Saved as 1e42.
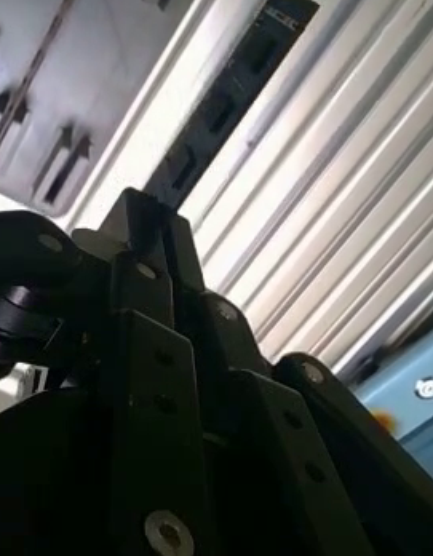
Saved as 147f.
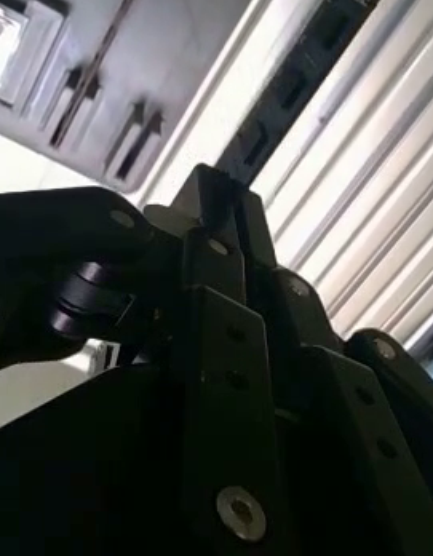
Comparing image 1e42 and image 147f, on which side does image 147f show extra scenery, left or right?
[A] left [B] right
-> A
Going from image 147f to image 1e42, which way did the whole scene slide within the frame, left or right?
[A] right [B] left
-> B
